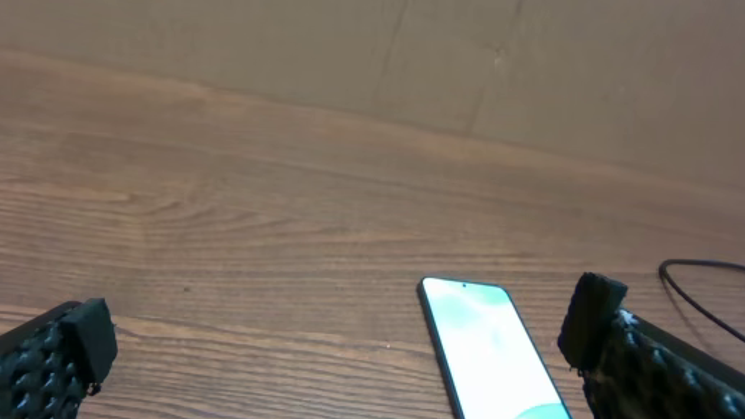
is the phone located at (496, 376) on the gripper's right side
yes
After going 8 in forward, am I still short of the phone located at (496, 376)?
no
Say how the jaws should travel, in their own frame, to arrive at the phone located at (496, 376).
right 4.5 in, then down 7.3 in, then forward 5.5 in
